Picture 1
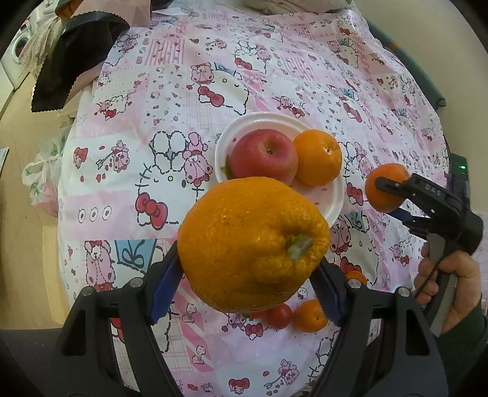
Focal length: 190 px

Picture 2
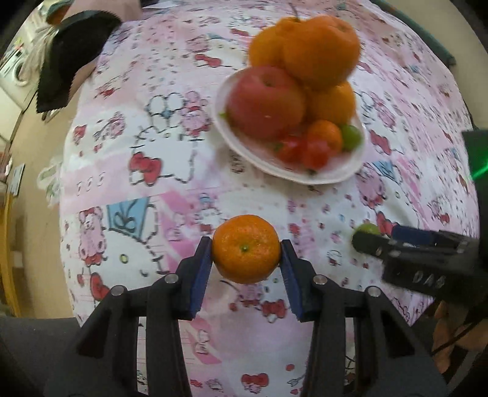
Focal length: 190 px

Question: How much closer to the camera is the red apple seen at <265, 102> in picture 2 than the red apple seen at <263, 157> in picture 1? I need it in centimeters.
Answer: 4.1cm

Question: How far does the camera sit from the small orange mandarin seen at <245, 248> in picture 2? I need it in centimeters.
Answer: 10.1cm

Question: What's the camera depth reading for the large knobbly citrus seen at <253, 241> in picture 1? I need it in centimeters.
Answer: 7.2cm

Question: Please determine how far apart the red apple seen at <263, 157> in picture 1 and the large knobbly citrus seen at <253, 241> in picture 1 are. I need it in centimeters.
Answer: 13.9cm

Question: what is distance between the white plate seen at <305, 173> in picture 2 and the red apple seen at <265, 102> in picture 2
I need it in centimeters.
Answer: 7.7cm

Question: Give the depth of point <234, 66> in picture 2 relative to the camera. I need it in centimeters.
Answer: 24.5cm

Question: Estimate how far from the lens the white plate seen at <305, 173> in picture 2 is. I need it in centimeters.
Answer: 17.6cm

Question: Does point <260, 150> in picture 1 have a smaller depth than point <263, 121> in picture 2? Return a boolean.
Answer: false

